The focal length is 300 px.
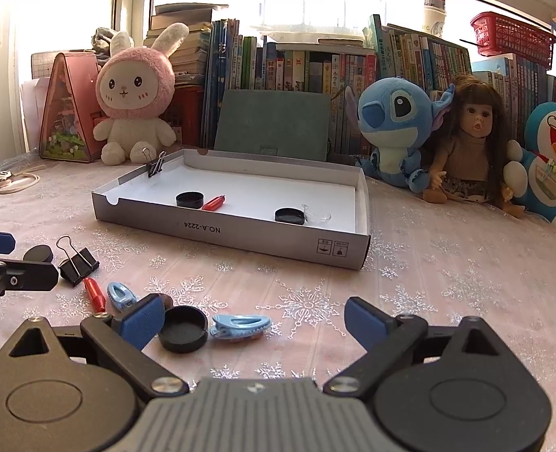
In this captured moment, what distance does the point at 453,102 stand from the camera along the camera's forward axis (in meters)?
0.42

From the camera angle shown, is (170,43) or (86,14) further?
(86,14)

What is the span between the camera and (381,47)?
51.9 centimetres

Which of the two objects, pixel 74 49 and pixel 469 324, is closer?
pixel 469 324

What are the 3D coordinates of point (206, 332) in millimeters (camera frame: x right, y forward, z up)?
(-43, 175, -66)

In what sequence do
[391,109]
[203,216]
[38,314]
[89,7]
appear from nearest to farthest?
[38,314]
[203,216]
[391,109]
[89,7]

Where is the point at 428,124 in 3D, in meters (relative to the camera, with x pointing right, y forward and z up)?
(0.240, 0.420, 0.158)

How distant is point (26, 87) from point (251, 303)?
0.74m

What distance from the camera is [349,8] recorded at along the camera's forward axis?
0.69 meters

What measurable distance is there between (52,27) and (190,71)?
0.46m

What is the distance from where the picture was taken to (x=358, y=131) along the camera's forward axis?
1.959 feet

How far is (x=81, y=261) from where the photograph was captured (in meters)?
0.22

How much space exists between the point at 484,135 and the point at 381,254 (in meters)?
0.34

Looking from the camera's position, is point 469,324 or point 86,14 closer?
point 469,324

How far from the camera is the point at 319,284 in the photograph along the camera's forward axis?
0.796ft

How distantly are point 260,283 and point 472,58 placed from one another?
0.71 m

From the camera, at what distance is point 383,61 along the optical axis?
52.9 cm

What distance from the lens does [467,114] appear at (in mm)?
413

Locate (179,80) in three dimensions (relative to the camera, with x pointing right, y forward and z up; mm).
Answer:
(-196, 546, 298)

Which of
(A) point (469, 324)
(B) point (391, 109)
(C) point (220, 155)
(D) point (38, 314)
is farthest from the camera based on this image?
(C) point (220, 155)

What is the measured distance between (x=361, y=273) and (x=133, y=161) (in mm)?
453

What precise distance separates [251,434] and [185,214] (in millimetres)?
250

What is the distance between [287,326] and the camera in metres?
0.20
